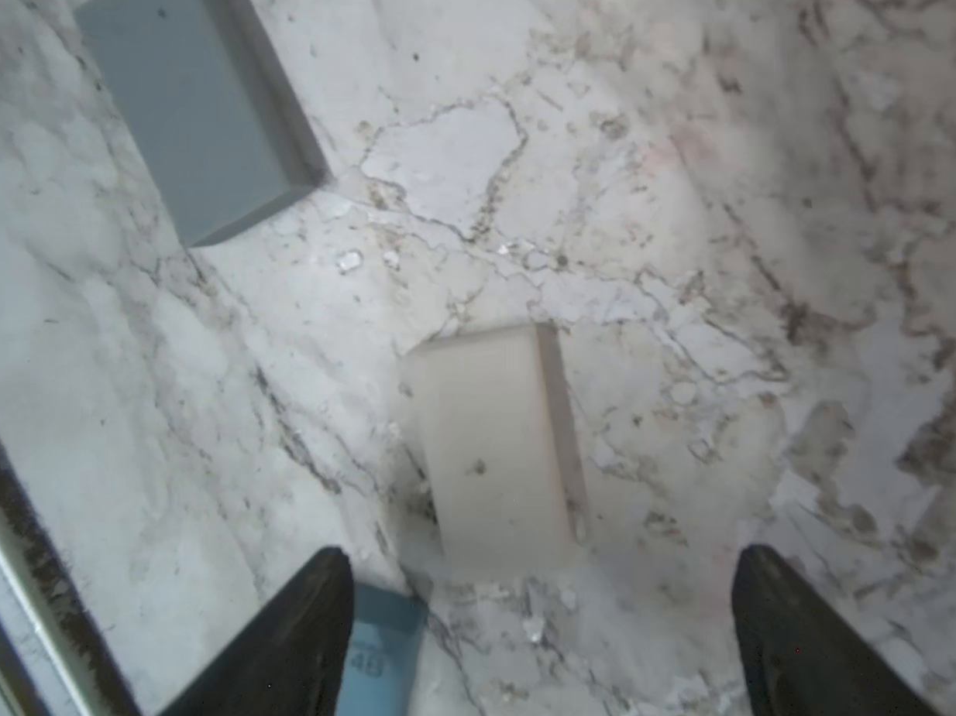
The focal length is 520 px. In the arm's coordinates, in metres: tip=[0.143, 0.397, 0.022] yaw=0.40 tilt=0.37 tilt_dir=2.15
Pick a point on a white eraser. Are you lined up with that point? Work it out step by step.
White eraser: at (497, 464)
Where the gripper would land: (534, 564)
Offset right in the picture ≈ -0.007 m
Offset up in the picture ≈ 0.019 m
Picture right, in the arm's axes = (cos(yaw), sin(yaw)) = (cos(0.40), sin(0.40)) = (0.921, 0.389)
Picture up, in the arm's axes = (-sin(yaw), cos(yaw)) = (-0.389, 0.921)
Move = offset right × picture right + offset up × picture up = -0.007 × (0.921, 0.389) + 0.019 × (-0.389, 0.921) = (-0.014, 0.015) m
New position = tip + move = (0.143, 0.397) + (-0.014, 0.015) = (0.129, 0.412) m
Length of the move = √((-0.014)² + 0.015²) = 0.021 m
Lined up (within 0.02 m)? 0.021 ≥ 0.02, so no
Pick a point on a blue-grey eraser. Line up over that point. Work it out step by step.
Blue-grey eraser: at (203, 97)
Where the gripper would land: (534, 564)
Offset right in the picture ≈ -0.061 m
Offset up in the picture ≈ 0.082 m
Picture right, in the arm's axes = (cos(yaw), sin(yaw)) = (cos(0.40), sin(0.40)) = (0.921, 0.389)
Picture up, in the arm's axes = (-sin(yaw), cos(yaw)) = (-0.389, 0.921)
Move = offset right × picture right + offset up × picture up = -0.061 × (0.921, 0.389) + 0.082 × (-0.389, 0.921) = (-0.088, 0.052) m
New position = tip + move = (0.143, 0.397) + (-0.088, 0.052) = (0.055, 0.449) m
Length of the move = √((-0.088)² + 0.052²) = 0.102 m
Lined up to begin with (within 0.02 m)? 0.102 ≥ 0.02, so no
